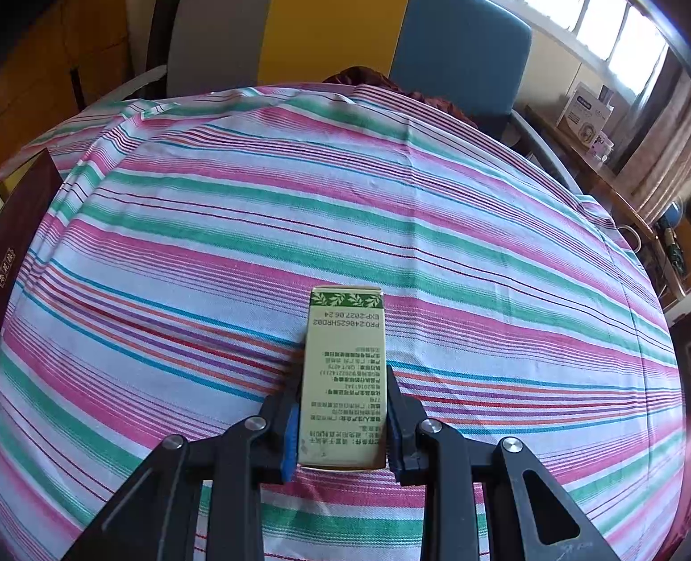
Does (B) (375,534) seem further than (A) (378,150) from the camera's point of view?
No

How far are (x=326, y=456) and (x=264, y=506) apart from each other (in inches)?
1.75

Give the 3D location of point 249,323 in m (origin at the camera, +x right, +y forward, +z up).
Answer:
(-0.047, 0.128, -0.021)

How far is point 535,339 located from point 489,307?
45mm

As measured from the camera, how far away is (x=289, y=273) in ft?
0.486

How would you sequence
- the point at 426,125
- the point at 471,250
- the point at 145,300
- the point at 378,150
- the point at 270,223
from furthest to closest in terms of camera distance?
the point at 426,125, the point at 378,150, the point at 471,250, the point at 270,223, the point at 145,300

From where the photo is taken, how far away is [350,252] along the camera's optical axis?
16.4 cm

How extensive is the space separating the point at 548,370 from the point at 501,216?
14.4 cm

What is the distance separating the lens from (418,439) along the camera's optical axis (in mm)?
71

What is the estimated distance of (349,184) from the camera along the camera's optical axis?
20.1 centimetres

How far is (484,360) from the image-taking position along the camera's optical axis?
139 millimetres

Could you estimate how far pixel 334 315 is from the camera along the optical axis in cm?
10.7

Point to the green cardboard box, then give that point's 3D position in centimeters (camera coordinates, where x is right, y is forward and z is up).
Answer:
(343,377), at (-0.1, 9.3, -3.4)

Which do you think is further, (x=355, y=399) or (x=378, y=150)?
(x=378, y=150)

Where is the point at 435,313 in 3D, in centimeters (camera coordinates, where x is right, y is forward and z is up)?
(5.1, 15.0, -1.8)

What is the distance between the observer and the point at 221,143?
0.210 m

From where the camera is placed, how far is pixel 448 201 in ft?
0.703

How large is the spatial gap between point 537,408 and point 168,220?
0.266 metres
